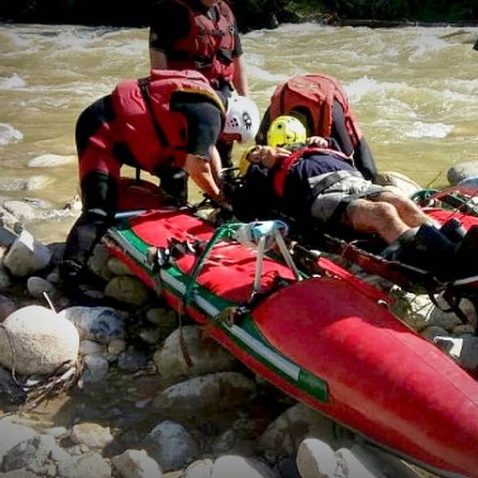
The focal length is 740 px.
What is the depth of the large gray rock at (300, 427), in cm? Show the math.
Endpoints: (259, 443), (332, 422)
Actual size ≈ 29.4 cm
Apparent size = √((332 − 259)² + (443 − 422)²) = 76 px
Distance = focal length × actual size / apparent size = 740 × 29.4 / 76 = 286.3 cm
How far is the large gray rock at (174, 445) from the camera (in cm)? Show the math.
Endpoints: (154, 426), (187, 464)
Actual size ≈ 19.0 cm
Apparent size = √((187 − 154)² + (464 − 426)²) = 50 px
Distance = focal length × actual size / apparent size = 740 × 19.0 / 50 = 281.2 cm
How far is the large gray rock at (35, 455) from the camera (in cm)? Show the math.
Endpoints: (9, 450), (67, 458)
Actual size ≈ 20.8 cm
Apparent size = √((67 − 9)² + (458 − 450)²) = 59 px
Distance = focal length × actual size / apparent size = 740 × 20.8 / 59 = 260.9 cm
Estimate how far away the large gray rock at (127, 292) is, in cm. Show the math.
Endpoints: (107, 283), (149, 297)
Actual size ≈ 24.5 cm
Apparent size = √((149 − 107)² + (297 − 283)²) = 44 px
Distance = focal length × actual size / apparent size = 740 × 24.5 / 44 = 412.0 cm
